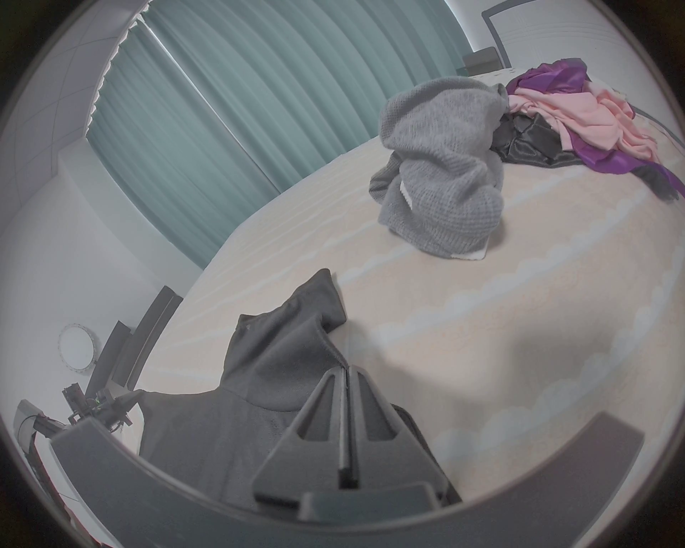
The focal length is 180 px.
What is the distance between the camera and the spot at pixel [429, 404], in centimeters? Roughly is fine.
8cm
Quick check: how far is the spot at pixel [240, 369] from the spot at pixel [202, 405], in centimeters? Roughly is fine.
9cm
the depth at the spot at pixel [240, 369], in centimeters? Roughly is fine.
16cm
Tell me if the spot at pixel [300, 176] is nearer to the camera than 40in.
No
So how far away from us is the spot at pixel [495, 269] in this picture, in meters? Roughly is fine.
0.11m
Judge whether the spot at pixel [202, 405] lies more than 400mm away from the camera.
No
